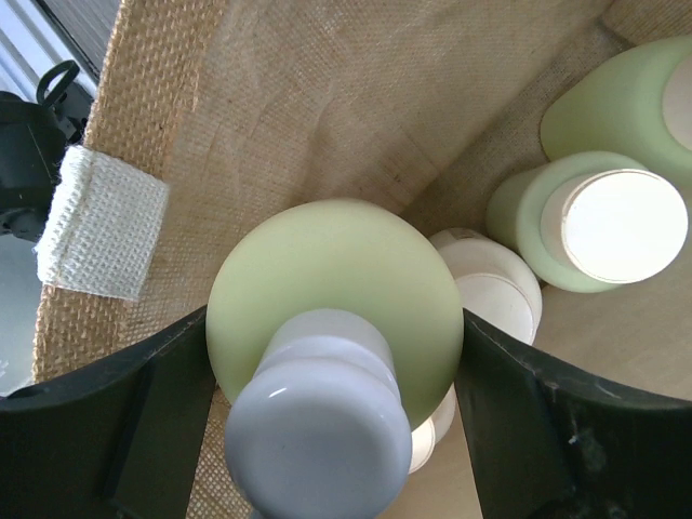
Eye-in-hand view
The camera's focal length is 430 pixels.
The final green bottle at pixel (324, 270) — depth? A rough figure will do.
0.11 m
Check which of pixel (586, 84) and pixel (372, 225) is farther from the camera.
pixel (586, 84)
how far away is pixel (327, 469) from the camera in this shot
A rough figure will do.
0.07 m
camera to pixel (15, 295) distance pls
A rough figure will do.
0.42 m
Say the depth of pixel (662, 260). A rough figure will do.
0.17 m
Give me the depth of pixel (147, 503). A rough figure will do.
0.09 m
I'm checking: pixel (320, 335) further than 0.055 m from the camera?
yes
